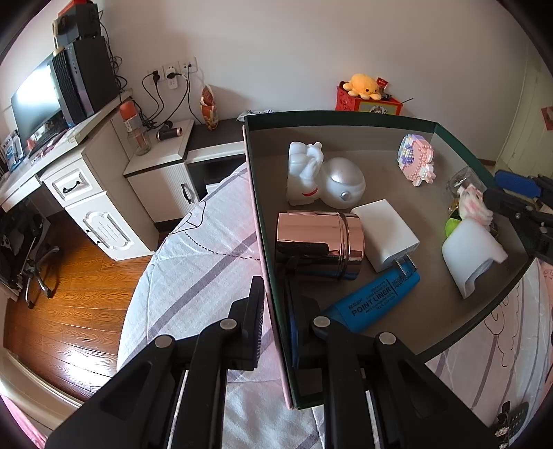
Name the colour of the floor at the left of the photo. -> reddish brown
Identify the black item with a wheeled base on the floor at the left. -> an office chair
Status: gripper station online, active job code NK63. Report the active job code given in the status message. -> NK63
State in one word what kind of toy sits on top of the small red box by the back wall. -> plush
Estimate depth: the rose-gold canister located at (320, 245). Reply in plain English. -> That's 4.7 in.
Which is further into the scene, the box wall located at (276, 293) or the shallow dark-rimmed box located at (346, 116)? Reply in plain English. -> Probably the shallow dark-rimmed box.
